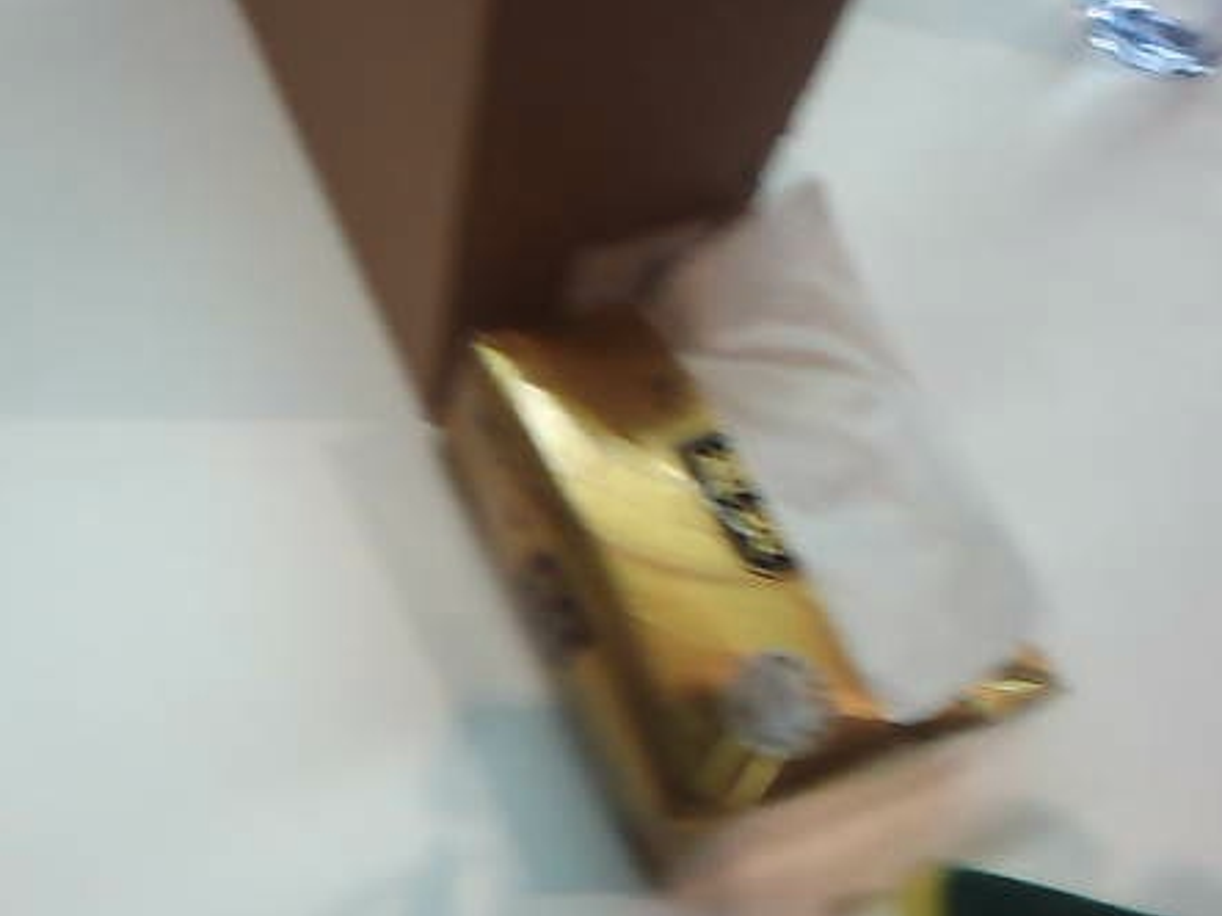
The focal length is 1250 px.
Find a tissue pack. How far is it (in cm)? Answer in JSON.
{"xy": [715, 691], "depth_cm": 28.0}
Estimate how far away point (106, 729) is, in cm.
31.6
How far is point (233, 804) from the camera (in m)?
0.313
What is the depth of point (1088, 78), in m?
0.482
